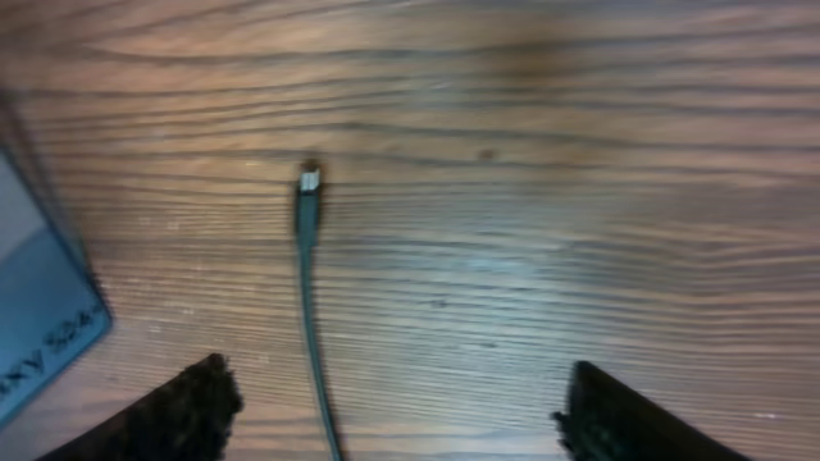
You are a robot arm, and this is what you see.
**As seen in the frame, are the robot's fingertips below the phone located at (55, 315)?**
yes

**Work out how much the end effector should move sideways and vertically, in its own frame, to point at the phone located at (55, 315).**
left by 15.2 centimeters and down by 3.7 centimeters

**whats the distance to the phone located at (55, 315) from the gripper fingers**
17.3 centimeters

